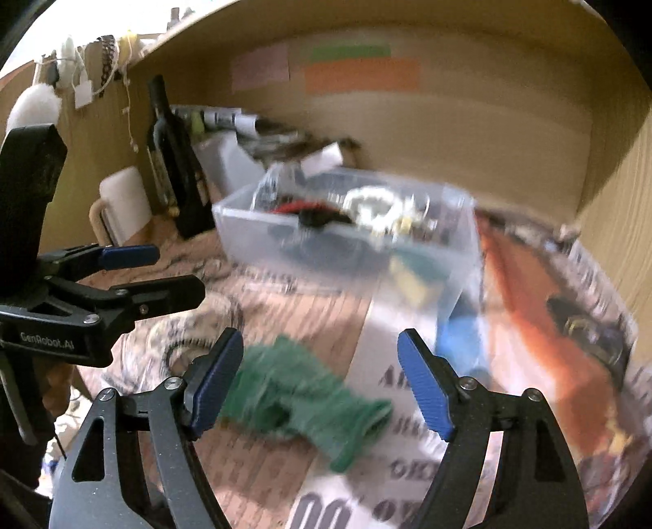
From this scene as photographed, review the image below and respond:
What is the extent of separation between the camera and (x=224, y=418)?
0.14m

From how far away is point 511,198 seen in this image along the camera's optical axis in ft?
1.06

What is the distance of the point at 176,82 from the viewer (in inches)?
13.97

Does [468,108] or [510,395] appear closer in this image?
[510,395]

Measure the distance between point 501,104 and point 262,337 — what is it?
0.45 m

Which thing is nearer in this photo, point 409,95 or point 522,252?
point 522,252

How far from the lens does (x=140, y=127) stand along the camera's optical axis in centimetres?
32.5

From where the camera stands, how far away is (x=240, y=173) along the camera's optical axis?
1.190 feet

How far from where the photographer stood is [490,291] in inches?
8.92

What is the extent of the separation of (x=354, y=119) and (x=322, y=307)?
0.33m

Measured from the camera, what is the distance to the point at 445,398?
0.210 ft

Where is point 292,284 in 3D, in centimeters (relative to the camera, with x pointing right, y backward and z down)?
(-2.8, -25.7, 1.6)

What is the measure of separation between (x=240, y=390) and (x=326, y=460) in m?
0.07

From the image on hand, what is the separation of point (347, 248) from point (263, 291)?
103mm

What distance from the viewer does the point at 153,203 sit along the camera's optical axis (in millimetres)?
397

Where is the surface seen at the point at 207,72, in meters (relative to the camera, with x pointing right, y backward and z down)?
(-0.262, -0.405, -0.457)

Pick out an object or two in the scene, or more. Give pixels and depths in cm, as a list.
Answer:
- white mug (122, 204): 30.4 cm
- green knitted cloth (310, 399): 12.9 cm

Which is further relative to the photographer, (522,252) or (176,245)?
(176,245)
